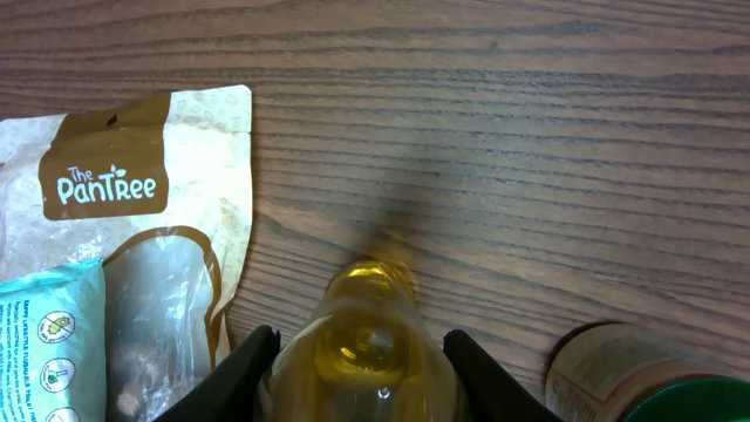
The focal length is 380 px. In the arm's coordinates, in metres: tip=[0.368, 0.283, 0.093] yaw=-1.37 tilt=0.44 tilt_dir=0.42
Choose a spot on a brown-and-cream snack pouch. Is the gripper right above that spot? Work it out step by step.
Brown-and-cream snack pouch: at (125, 185)
Spot straight below the gripper: (391, 280)
Offset right in the image ~ -0.137 m
Offset up in the image ~ 0.046 m
Image right, in the arm's axes = (cos(yaw), sin(yaw)) = (cos(-1.37), sin(-1.37)) = (0.199, -0.980)
Image up, in the arm's axes = (-sin(yaw), cos(yaw)) = (0.980, 0.199)
Move = offset right * image right + offset up * image up = -0.137 * (0.199, -0.980) + 0.046 * (0.980, 0.199) = (0.018, 0.143) m
Target = tip + move = (0.368, 0.283) + (0.018, 0.143) = (0.386, 0.426) m
Length of the move = sqrt(0.018**2 + 0.143**2) = 0.144 m
Lined up (within 0.02 m)? 0.144 >= 0.02, so no
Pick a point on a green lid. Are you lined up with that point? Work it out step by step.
Green lid: at (704, 399)
Spot straight below the gripper: (391, 280)
Offset right in the image ~ 0.094 m
Offset up in the image ~ -0.019 m
Image right, in the arm's axes = (cos(yaw), sin(yaw)) = (cos(-1.37), sin(-1.37)) = (0.199, -0.980)
Image up, in the arm's axes = (-sin(yaw), cos(yaw)) = (0.980, 0.199)
Move = offset right * image right + offset up * image up = 0.094 * (0.199, -0.980) + (-0.019) * (0.980, 0.199) = (0.000, -0.096) m
Target = tip + move = (0.368, 0.283) + (0.000, -0.096) = (0.368, 0.187) m
Length of the move = sqrt(0.000**2 + (-0.096)**2) = 0.096 m
Lined up (within 0.02 m)? 0.096 >= 0.02, so no
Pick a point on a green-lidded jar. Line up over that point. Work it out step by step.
Green-lidded jar: at (626, 375)
Spot straight below the gripper: (391, 280)
Offset right in the image ~ 0.084 m
Offset up in the image ~ -0.022 m
Image right, in the arm's axes = (cos(yaw), sin(yaw)) = (cos(-1.37), sin(-1.37)) = (0.199, -0.980)
Image up, in the arm's axes = (-sin(yaw), cos(yaw)) = (0.980, 0.199)
Move = offset right * image right + offset up * image up = 0.084 * (0.199, -0.980) + (-0.022) * (0.980, 0.199) = (-0.005, -0.087) m
Target = tip + move = (0.368, 0.283) + (-0.005, -0.087) = (0.363, 0.196) m
Length of the move = sqrt((-0.005)**2 + (-0.087)**2) = 0.087 m
Lined up before the move (within 0.02 m)? 0.087 >= 0.02, so no
